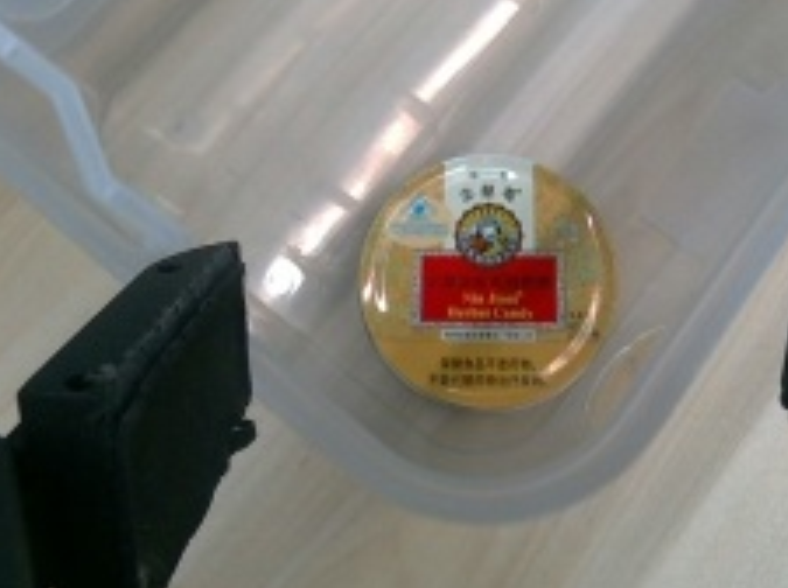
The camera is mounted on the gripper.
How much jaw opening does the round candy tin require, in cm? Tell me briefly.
Something like 6.8 cm.
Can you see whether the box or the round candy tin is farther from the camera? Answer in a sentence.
That's the box.
